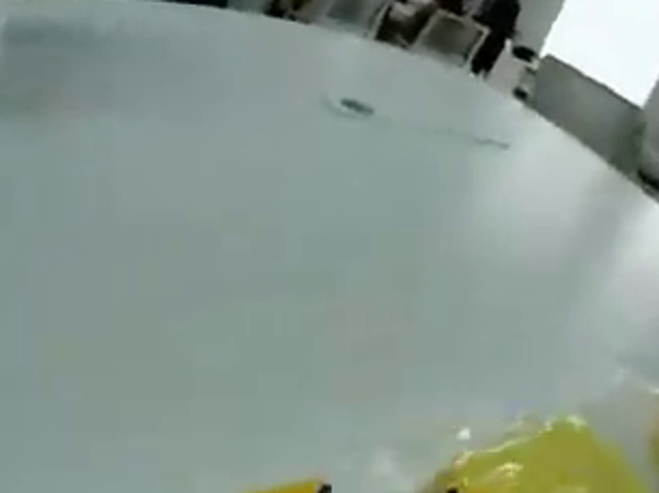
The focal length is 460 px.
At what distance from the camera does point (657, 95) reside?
383.3 centimetres

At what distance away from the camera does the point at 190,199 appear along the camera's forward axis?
25.8 cm

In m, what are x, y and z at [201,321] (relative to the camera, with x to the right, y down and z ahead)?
(-0.055, 0.031, 0.187)

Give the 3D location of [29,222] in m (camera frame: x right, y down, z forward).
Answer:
(-0.156, -0.014, 0.198)

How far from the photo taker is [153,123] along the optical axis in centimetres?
32.7

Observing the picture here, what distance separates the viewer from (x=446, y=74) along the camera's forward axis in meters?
0.994

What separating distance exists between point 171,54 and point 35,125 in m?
0.258

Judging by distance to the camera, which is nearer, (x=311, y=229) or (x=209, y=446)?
(x=209, y=446)

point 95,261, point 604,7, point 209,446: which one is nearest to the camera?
point 209,446

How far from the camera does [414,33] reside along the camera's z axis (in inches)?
118.23

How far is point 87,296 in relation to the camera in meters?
0.176

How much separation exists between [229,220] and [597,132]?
1589mm

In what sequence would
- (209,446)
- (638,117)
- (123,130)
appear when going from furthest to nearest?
(638,117), (123,130), (209,446)

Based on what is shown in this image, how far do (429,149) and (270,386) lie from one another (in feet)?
1.168

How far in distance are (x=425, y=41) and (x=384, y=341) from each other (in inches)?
122.87

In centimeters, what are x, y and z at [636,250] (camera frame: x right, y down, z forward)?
(36.2, 0.1, 45.5)

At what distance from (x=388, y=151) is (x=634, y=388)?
0.293 meters

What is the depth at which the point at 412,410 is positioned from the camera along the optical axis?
18.0 cm

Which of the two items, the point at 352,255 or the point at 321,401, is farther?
the point at 352,255

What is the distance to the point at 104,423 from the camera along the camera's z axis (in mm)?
134

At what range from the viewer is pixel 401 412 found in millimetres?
177

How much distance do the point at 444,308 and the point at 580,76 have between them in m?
1.569

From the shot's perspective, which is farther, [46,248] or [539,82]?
[539,82]
